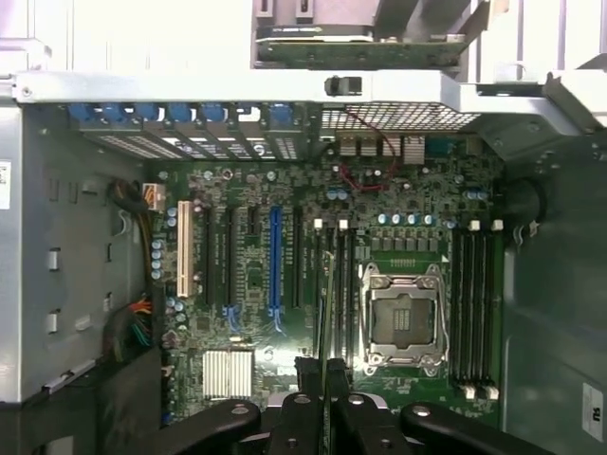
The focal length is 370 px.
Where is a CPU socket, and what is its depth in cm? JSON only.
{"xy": [403, 326], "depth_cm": 33.8}
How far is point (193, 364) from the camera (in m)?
0.347
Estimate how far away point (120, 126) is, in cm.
23.6
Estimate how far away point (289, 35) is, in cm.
28.0
